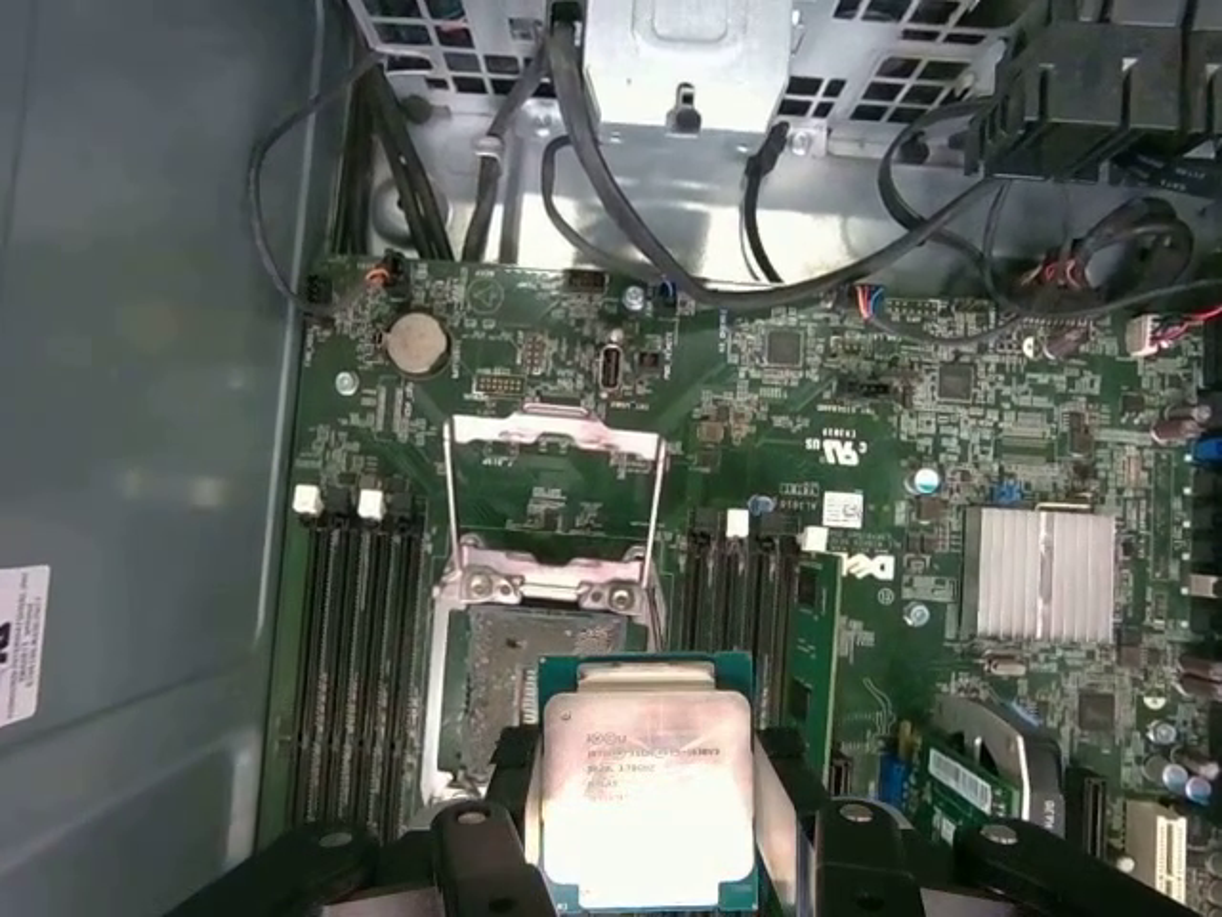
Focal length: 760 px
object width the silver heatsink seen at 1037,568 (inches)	1.8
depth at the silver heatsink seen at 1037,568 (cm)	23.8
